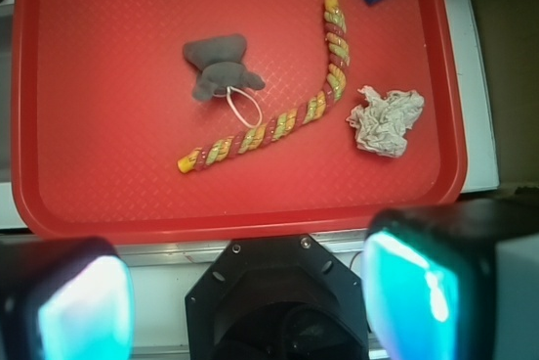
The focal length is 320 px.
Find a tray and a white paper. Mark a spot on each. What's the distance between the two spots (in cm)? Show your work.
Tray: at (27, 100), depth ≈ 28.4 cm
White paper: at (386, 122), depth ≈ 26.6 cm
Difference in the image plane ≈ 31.8 cm
Depth difference = 28.4 - 26.6 = 1.8 cm
Straight-line distance = √(difference in the image plane² + depth difference²) = √(31.8² + 1.8²) = 31.9 cm
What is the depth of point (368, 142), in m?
0.268
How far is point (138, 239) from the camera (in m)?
0.274
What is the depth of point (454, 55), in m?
0.304
